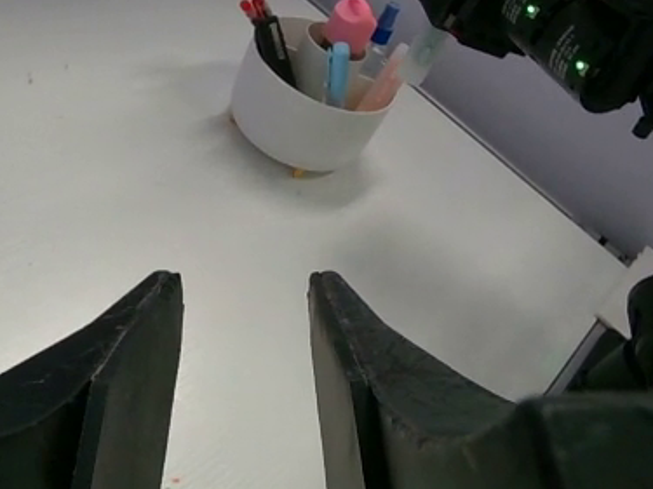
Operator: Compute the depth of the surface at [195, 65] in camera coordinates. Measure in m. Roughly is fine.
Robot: 0.72m
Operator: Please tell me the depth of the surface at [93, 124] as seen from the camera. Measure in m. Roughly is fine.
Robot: 0.59m
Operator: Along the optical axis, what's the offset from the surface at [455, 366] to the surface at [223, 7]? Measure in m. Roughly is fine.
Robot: 0.23m
